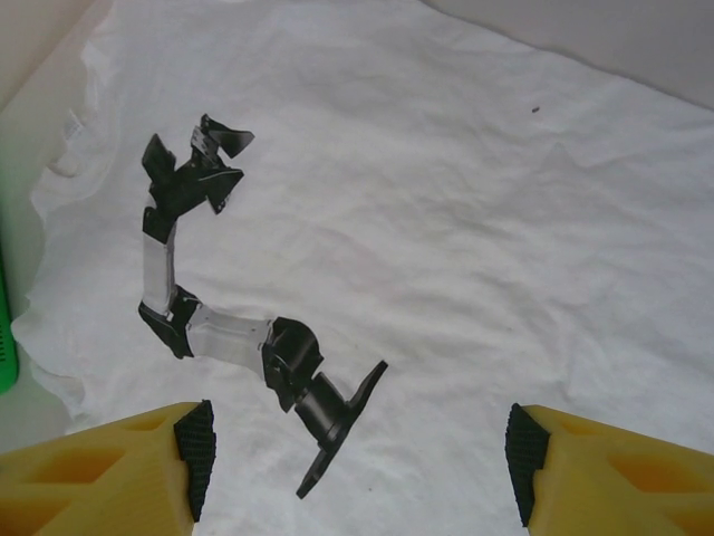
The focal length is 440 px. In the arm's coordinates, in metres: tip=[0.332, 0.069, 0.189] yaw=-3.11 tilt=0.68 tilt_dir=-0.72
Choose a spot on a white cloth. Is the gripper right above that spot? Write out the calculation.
White cloth: at (480, 211)
Spot straight below the gripper: (519, 321)
Offset right in the image: about -0.022 m
Offset up in the image: about 0.063 m
Image right, in the arm's axes = (cos(yaw), sin(yaw)) = (cos(-3.11), sin(-3.11)) = (-1.000, -0.032)
Image up, in the arm's axes = (-sin(yaw), cos(yaw)) = (0.032, -1.000)
Move = offset right * image right + offset up * image up = -0.022 * (-1.000, -0.032) + 0.063 * (0.032, -1.000) = (0.024, -0.062) m
Target = tip + move = (0.332, 0.069) + (0.024, -0.062) = (0.356, 0.007) m
Length of the move = sqrt(0.024^2 + (-0.062)^2) = 0.066 m
Lined up (within 0.02 m)? 0.066 >= 0.02, so no
